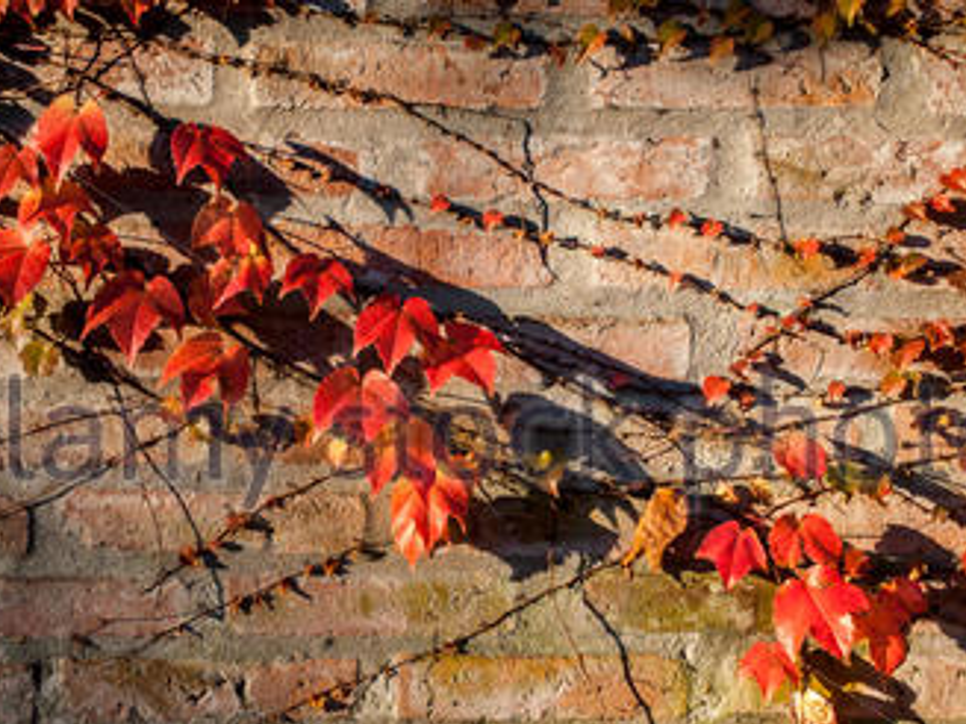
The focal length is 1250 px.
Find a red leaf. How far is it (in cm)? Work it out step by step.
Position in the image: (134, 310)
Edges: (80, 334), (178, 295)
Span in the image = sqrt((178 - 80)^2 + (334 - 295)^2) = 105 px
Real span: about 8.2 cm
Depth = focal length * real span / span in the image = 1250 * 8.2 / 105 = 97.6 cm
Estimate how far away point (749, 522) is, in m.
1.03
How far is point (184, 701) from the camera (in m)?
1.02
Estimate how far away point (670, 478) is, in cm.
102.5
